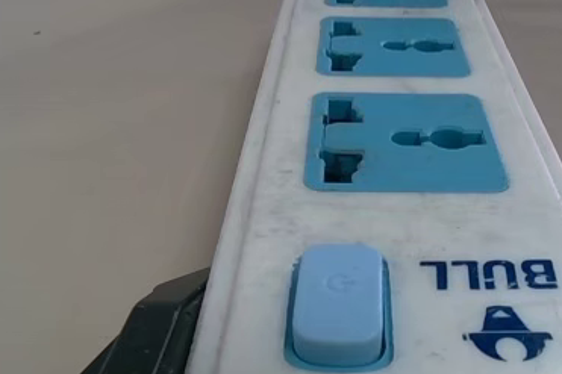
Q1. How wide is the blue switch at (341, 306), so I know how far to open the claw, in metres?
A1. Roughly 0.013 metres.

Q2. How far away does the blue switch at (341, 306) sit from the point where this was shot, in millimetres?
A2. It's about 71 millimetres away.

